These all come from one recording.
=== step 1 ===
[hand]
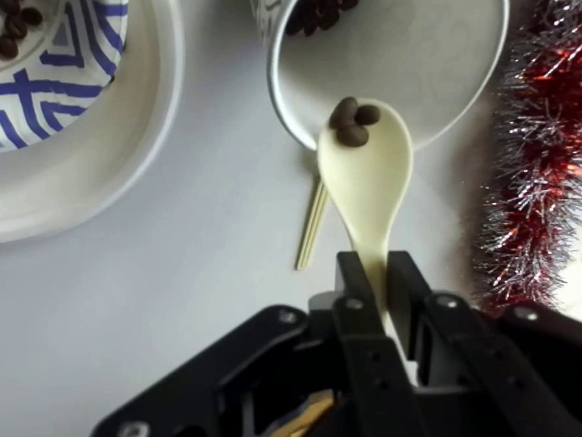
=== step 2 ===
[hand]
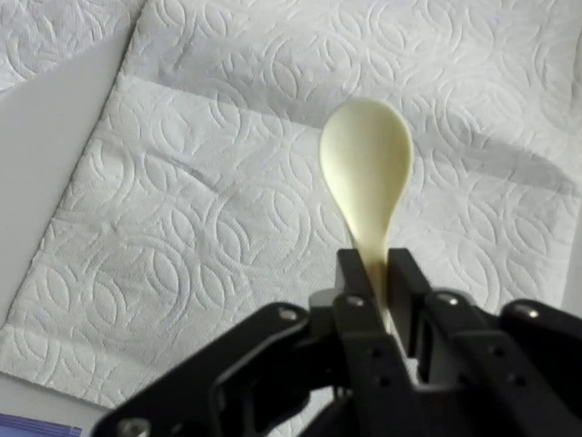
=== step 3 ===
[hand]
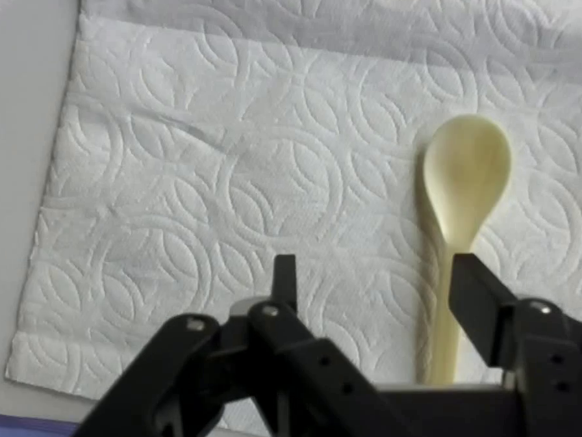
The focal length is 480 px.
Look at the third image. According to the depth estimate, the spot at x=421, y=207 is 21.0 centimetres from the camera.
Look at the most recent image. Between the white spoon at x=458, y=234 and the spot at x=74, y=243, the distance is 17.3 centimetres.
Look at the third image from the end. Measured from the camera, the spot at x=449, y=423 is 8.6 centimetres away.
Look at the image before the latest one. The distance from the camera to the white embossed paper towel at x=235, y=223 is 25.9 centimetres.
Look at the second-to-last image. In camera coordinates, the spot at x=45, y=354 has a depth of 24.2 centimetres.
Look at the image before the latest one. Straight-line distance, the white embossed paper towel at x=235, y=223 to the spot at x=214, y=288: 3.7 centimetres.
